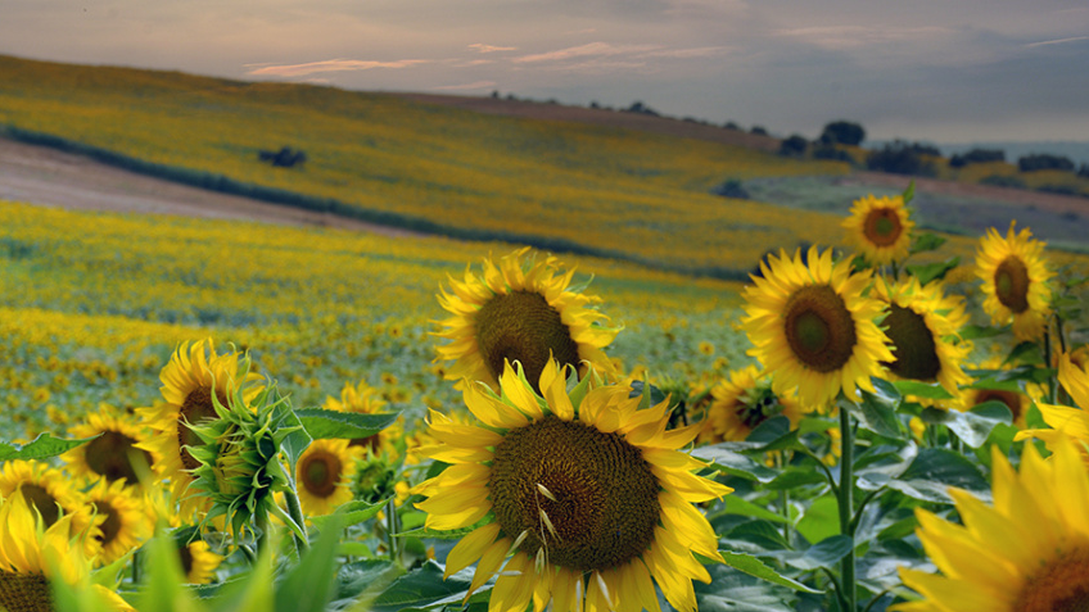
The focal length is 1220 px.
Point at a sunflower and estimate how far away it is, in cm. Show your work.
Position in the image: (570, 499)
Opposite edges: (430, 424), (708, 576)
Size in the image = √((708 − 430)² + (576 − 424)²) = 317 px
Real size ≈ 26.0 cm
Depth = focal length × real size ÷ size in the image = 1220 × 26.0 ÷ 317 = 100.1 cm
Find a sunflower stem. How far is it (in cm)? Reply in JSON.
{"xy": [846, 531], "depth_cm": 167.0}
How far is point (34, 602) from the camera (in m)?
0.892
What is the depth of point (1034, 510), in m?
0.650
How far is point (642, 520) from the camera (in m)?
1.009
